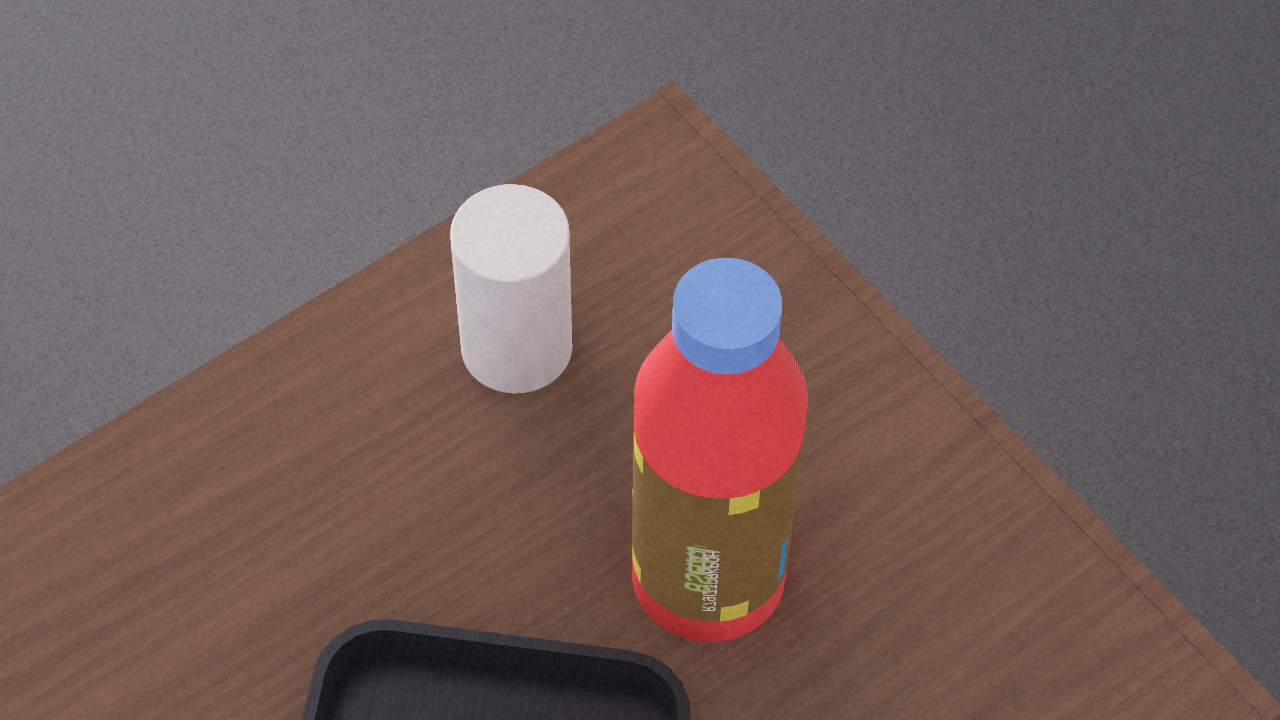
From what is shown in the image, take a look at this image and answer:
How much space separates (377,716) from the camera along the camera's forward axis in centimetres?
79.3

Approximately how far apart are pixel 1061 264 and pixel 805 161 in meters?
0.201

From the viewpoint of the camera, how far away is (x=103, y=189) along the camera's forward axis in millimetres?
1816

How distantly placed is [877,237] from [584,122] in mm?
235

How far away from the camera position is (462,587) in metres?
0.821

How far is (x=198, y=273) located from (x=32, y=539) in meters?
0.963

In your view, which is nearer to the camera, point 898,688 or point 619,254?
point 898,688

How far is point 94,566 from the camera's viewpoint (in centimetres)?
82.4

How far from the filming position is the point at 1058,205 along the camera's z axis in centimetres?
181.6

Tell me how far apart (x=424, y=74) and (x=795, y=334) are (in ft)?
3.423

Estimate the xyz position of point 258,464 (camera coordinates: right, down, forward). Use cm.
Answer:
(-12.8, 3.5, 84.5)

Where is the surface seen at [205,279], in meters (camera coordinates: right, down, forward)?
(-0.307, -0.057, 1.775)

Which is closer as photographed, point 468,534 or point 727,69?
point 468,534

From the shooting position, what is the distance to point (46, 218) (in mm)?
1802

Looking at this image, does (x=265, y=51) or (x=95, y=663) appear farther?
(x=265, y=51)

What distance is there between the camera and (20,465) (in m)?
1.694

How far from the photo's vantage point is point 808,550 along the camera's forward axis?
32.65 inches
